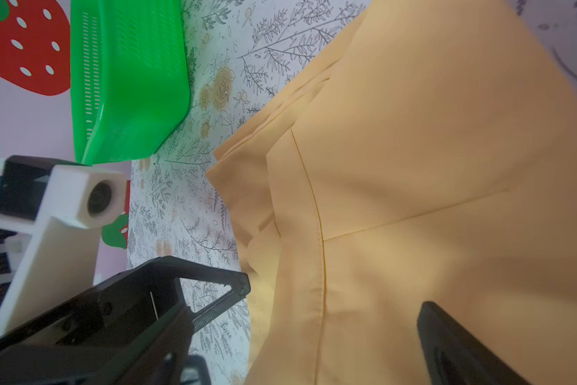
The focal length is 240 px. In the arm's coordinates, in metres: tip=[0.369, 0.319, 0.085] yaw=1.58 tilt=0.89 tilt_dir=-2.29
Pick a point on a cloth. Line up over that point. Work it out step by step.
Cloth: at (425, 174)
Going straight down, the gripper lands at: (353, 290)
Error right in the image ~ 0.036 m
Error up in the image ~ 0.055 m
Image right, in the arm's axes = (cos(yaw), sin(yaw)) = (cos(1.58), sin(1.58)) = (-0.009, 1.000)
Image up, in the arm's axes = (-sin(yaw), cos(yaw)) = (-1.000, -0.009)
Move = error right * image right + error up * image up = 0.036 * (-0.009, 1.000) + 0.055 * (-1.000, -0.009) = (-0.055, 0.036) m
Target = tip + move = (0.369, 0.319) + (-0.055, 0.036) = (0.314, 0.355) m
Distance to move = sqrt((-0.055)**2 + 0.036**2) = 0.066 m
Lined up to begin with (within 0.02 m)? 0.066 >= 0.02, so no
